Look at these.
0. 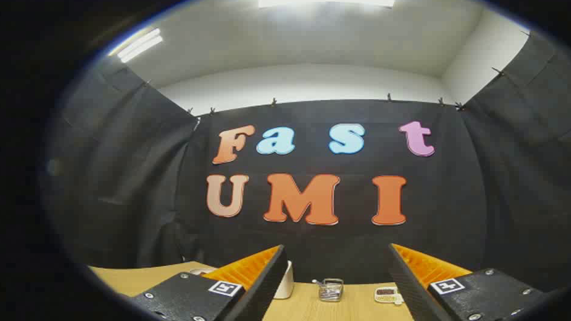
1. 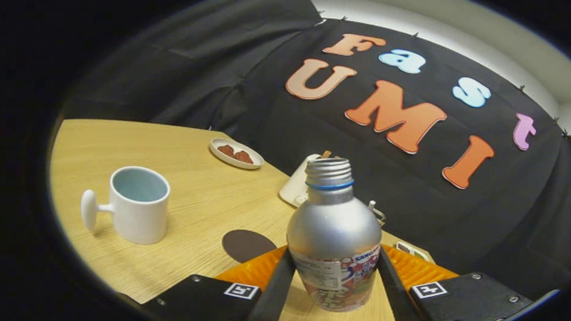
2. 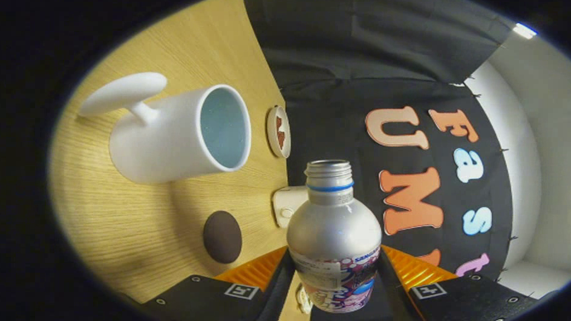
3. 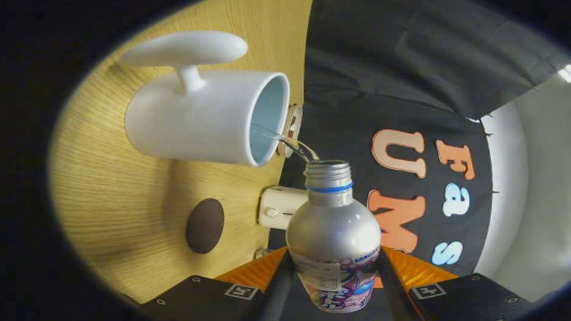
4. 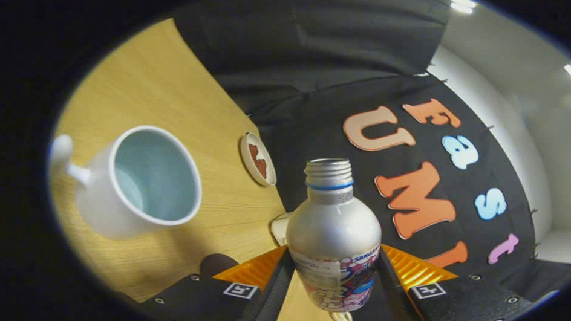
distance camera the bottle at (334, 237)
about 98 mm

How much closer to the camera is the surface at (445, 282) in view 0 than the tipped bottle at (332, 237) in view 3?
50 mm

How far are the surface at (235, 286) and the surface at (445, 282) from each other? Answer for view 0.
about 97 mm

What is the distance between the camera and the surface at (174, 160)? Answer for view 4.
about 134 mm

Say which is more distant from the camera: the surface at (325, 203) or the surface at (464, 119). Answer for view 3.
the surface at (464, 119)

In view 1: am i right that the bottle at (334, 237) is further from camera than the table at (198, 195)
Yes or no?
no

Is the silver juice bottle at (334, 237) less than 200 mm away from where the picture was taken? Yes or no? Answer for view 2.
yes

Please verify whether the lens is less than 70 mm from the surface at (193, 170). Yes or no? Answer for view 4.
no

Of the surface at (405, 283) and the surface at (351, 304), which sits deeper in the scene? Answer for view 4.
the surface at (351, 304)

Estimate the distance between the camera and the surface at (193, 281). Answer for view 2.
about 76 mm

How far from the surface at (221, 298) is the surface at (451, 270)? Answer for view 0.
about 116 mm

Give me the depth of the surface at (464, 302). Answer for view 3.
about 32 mm

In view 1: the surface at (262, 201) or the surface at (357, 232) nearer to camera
the surface at (357, 232)

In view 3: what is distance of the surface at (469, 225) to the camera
about 596 mm

